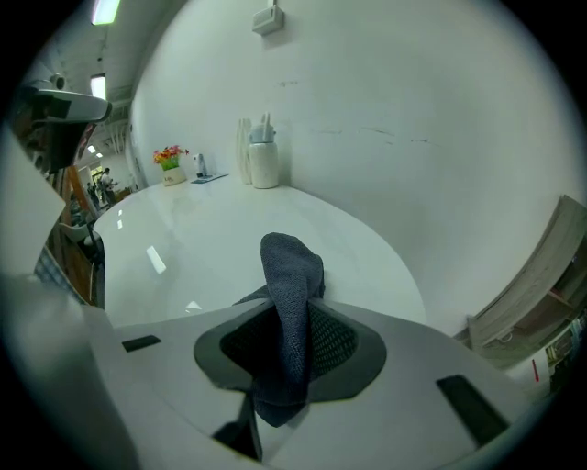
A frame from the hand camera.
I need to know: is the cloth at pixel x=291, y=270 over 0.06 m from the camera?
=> yes
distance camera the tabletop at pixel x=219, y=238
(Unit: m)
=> 0.217
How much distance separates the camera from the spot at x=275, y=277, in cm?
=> 11.4
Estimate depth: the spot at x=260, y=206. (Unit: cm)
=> 31.4
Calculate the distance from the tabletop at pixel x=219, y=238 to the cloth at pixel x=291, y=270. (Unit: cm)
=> 15.8
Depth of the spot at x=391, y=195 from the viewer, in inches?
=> 12.9
